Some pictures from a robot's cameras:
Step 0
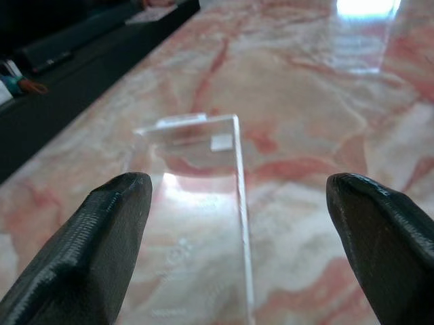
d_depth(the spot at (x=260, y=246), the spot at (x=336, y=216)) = 7cm
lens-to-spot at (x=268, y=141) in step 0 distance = 24cm
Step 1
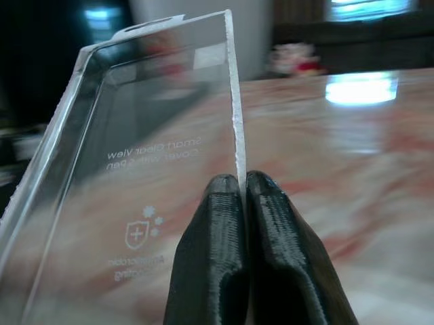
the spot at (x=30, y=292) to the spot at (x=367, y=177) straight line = 27cm
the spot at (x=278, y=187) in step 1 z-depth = 8cm
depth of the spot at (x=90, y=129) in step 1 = 15cm
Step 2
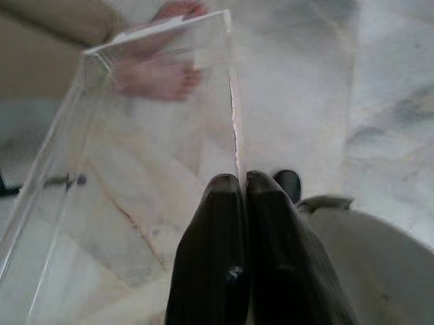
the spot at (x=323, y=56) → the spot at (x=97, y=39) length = 49cm
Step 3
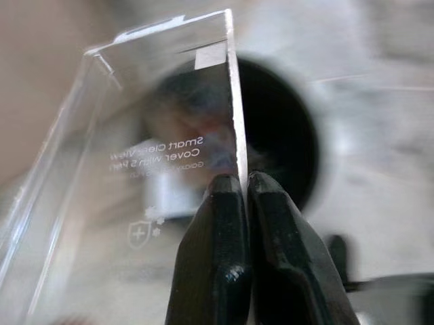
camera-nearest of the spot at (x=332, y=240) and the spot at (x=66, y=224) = the spot at (x=66, y=224)
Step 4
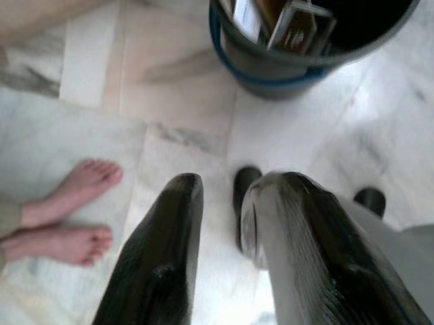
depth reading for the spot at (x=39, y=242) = 60cm
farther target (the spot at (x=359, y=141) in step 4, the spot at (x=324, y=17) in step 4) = the spot at (x=359, y=141) in step 4
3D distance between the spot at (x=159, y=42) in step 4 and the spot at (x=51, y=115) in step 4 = 32cm
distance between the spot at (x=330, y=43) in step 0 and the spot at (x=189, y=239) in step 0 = 35cm
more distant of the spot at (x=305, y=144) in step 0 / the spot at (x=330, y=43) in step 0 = the spot at (x=330, y=43) in step 0
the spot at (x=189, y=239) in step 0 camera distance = 17cm
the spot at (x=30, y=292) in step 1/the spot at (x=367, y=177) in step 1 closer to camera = the spot at (x=30, y=292) in step 1
